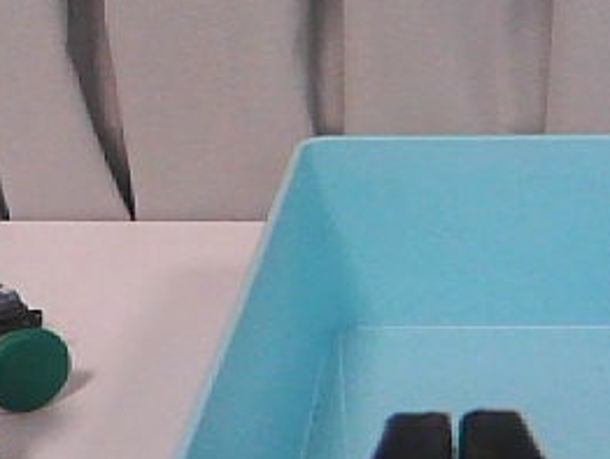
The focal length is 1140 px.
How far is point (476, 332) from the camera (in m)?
0.57
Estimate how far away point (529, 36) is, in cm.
64.7
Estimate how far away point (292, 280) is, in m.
0.47
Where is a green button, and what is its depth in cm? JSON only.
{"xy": [26, 366], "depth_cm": 51.0}
